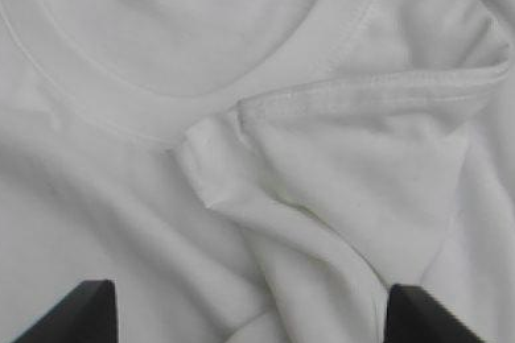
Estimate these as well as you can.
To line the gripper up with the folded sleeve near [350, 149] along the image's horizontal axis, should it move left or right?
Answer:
right
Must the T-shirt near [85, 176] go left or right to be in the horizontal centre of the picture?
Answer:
right
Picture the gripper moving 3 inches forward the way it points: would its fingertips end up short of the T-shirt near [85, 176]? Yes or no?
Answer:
Yes
